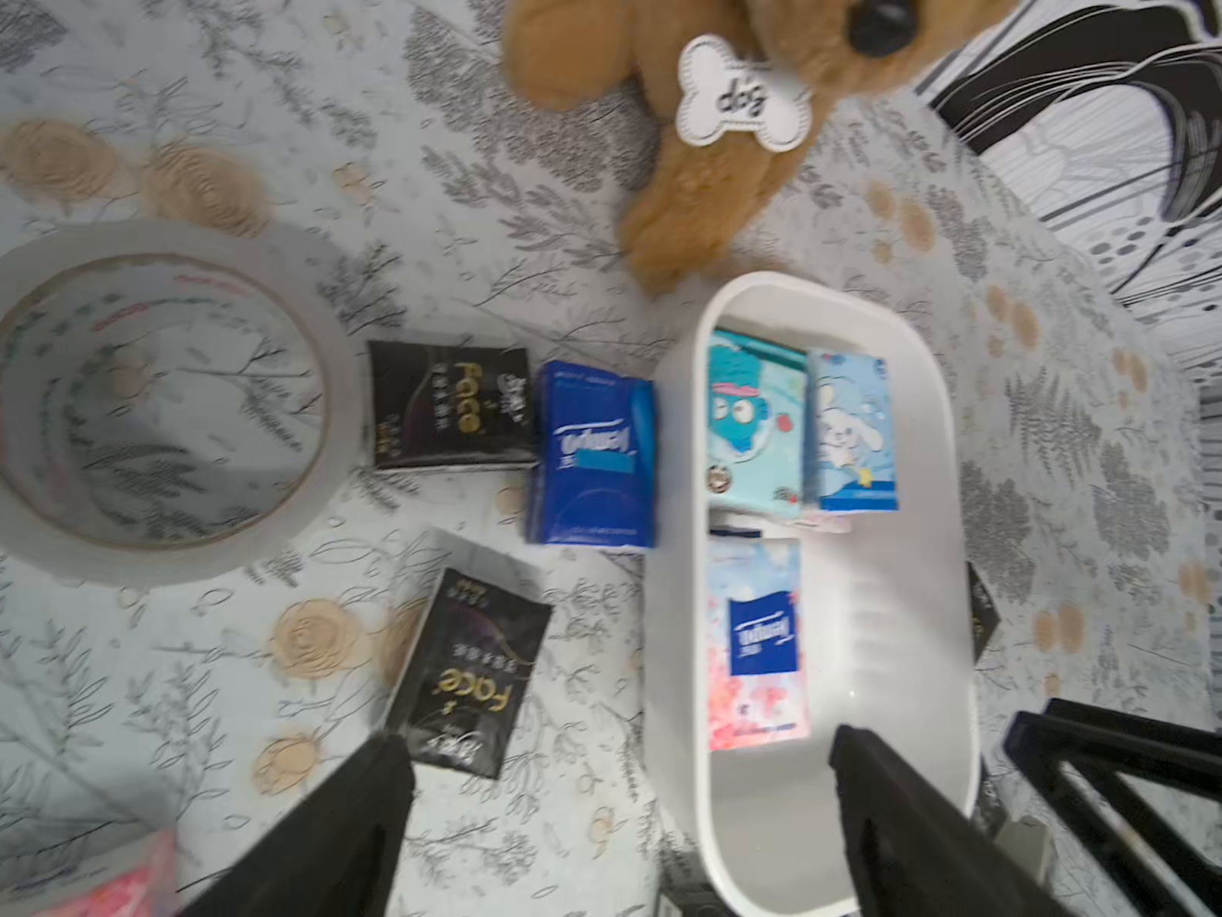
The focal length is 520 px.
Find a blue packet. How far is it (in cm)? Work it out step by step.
Pixel: (595, 409)
Endpoints: (590, 544), (599, 370)
Size in the image = √((599 − 590)² + (544 − 370)²) = 174 px
True size ≈ 7.1 cm
Distance from the camera = focal length × true size / size in the image = 520 × 7.1 / 174 = 21.2 cm
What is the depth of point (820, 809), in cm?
26.2
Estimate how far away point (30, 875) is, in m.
0.153
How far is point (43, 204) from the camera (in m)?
0.175
